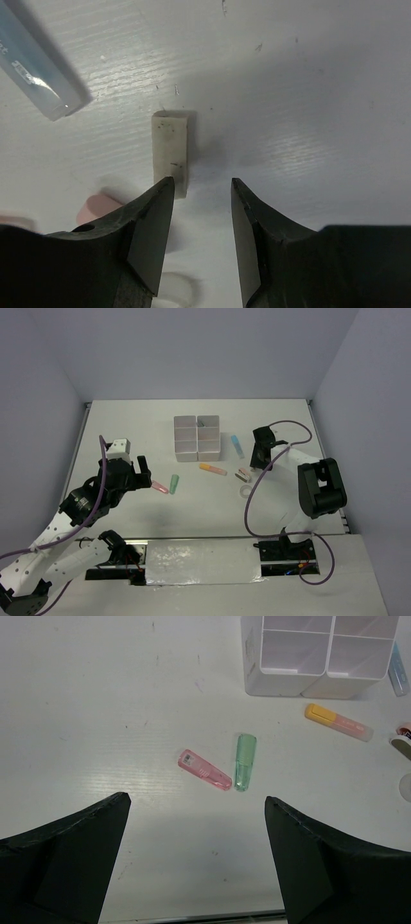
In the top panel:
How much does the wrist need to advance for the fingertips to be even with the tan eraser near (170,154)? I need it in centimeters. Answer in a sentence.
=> In the pointing direction, the distance still to close between the jaws and the tan eraser near (170,154) is 1.1 centimeters.
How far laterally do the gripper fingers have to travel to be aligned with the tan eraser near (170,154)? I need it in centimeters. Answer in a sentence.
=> In the left-right direction, the tan eraser near (170,154) is displaced from the claw by 1.8 centimeters left.
